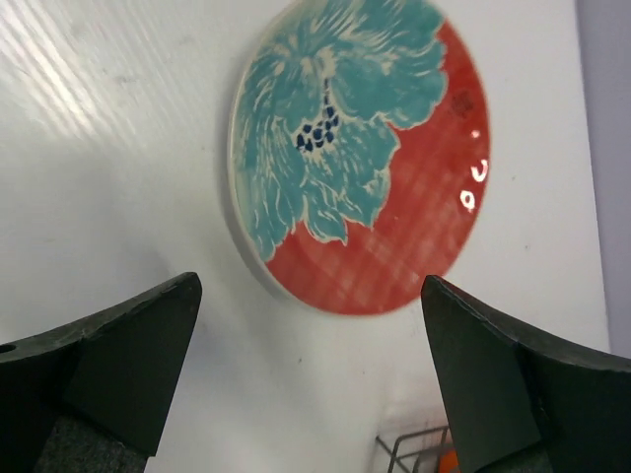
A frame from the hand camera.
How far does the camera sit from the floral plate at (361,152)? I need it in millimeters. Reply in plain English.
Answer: The distance from the camera to the floral plate at (361,152) is 264 millimeters.
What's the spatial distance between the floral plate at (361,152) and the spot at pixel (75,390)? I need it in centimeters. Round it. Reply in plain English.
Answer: Going straight from the floral plate at (361,152) to the spot at pixel (75,390) covers 22 centimeters.
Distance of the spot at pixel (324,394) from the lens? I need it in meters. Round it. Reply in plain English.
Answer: From the viewpoint of this photo, the spot at pixel (324,394) is 0.29 meters away.
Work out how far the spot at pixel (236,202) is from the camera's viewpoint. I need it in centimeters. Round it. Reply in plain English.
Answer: From the lens, the spot at pixel (236,202) is about 21 centimeters away.
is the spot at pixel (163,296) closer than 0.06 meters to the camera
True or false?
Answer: false
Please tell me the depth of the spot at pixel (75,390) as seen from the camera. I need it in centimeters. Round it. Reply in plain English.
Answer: In this image, the depth of the spot at pixel (75,390) is roughly 8 centimeters.
